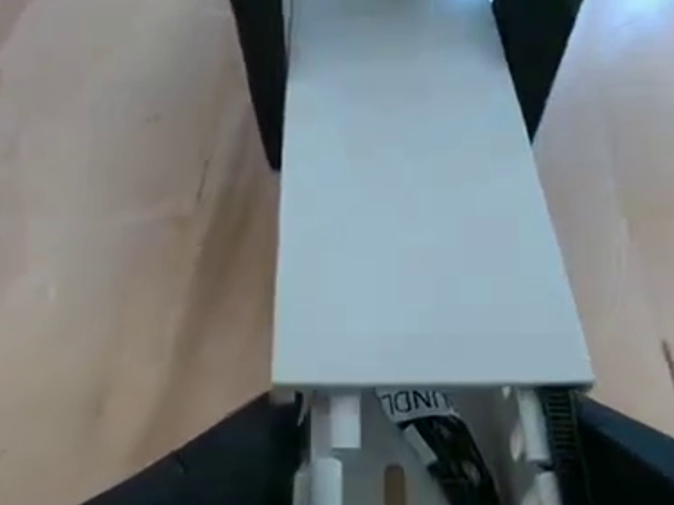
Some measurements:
[request] Could you work out the full three-part move from my fingertips to the channel at (421, 257)? Reply in plain English.
[reply] Should be 0.2 cm to the right, 3.1 cm up and 0.1 cm forward.
